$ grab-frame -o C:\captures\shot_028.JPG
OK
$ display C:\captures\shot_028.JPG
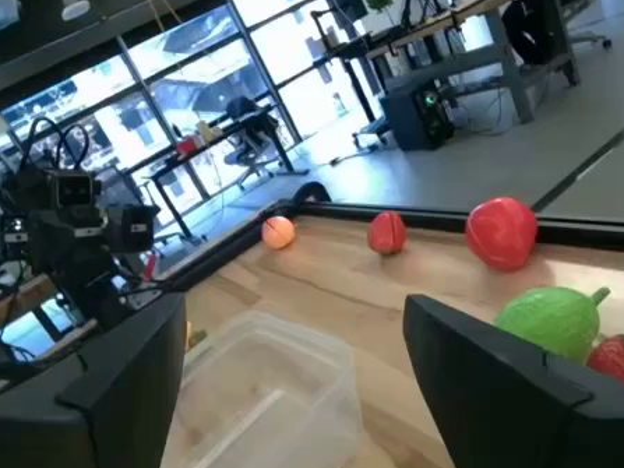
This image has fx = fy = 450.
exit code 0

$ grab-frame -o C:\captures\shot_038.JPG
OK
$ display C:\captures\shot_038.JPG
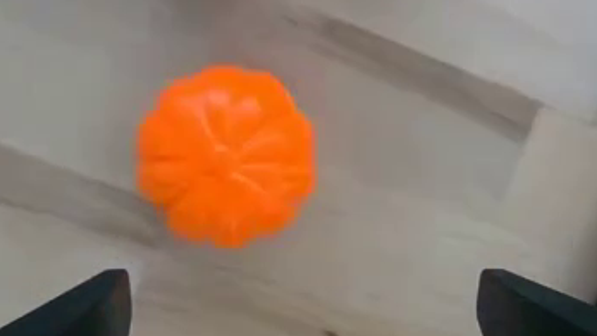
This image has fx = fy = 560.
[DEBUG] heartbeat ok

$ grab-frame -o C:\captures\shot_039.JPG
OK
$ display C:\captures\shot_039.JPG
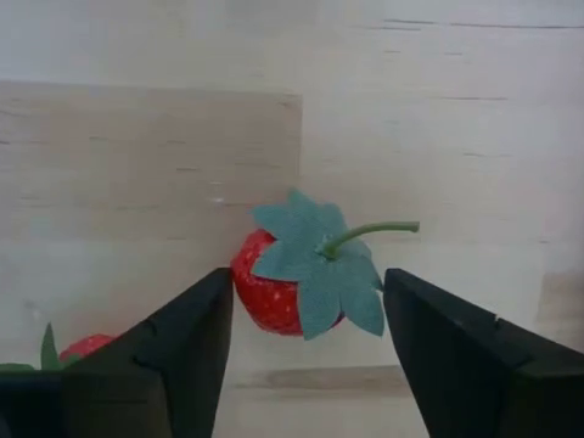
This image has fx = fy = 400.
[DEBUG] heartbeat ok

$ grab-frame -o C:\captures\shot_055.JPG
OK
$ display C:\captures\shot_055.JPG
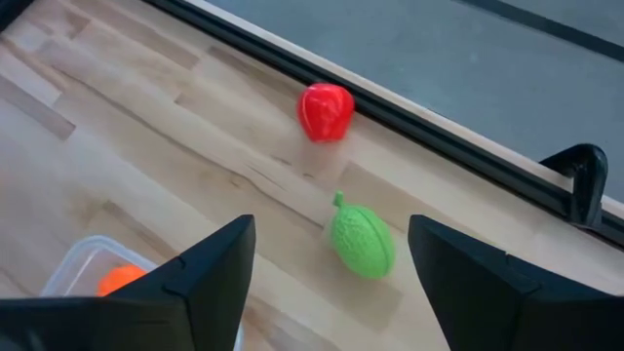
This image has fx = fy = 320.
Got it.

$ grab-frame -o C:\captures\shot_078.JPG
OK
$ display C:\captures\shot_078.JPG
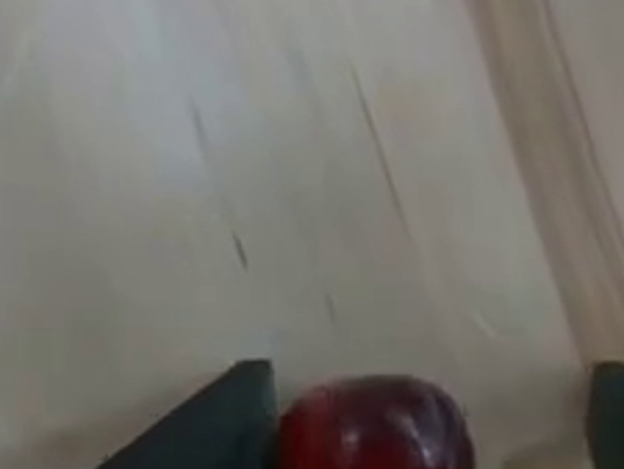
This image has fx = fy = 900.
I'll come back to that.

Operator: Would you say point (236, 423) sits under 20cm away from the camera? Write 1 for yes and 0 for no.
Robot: 1
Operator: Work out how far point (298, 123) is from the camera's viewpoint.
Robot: Approximately 11.0cm.
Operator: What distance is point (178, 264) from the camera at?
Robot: Approximately 11.0cm.
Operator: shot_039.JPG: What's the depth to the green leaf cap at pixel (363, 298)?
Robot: Approximately 10.1cm.
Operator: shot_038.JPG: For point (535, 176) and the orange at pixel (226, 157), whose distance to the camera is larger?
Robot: Point (535, 176).
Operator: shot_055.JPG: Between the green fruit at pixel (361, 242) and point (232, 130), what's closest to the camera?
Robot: The green fruit at pixel (361, 242).
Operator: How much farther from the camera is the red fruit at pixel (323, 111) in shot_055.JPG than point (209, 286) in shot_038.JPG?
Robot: 12.2cm.
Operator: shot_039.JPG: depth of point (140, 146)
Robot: Approximately 11.2cm.
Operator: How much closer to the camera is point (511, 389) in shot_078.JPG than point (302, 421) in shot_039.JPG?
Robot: 3.0cm.
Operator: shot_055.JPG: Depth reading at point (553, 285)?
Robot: Approximately 6.1cm.
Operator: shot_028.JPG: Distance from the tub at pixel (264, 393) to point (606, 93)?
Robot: Approximately 316.3cm.
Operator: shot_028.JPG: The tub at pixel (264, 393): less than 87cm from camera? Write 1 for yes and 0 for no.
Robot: 1
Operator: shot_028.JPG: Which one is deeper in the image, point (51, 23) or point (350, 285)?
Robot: Point (51, 23).
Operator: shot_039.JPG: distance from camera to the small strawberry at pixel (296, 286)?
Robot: Approximately 9.6cm.
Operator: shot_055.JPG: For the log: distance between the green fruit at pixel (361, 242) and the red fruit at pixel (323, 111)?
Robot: Approximately 12.9cm.
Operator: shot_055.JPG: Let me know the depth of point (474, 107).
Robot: Approximately 122.4cm.
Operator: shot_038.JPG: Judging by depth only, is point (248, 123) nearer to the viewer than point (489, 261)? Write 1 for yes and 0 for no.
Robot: 1
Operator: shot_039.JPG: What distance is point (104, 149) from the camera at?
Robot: Approximately 11.0cm.
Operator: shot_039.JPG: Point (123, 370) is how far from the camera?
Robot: Approximately 5.5cm.
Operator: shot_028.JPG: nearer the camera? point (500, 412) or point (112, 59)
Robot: Point (500, 412).
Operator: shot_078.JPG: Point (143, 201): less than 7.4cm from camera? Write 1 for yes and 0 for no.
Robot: 0
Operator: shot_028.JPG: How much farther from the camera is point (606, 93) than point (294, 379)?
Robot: Approximately 244.8cm.
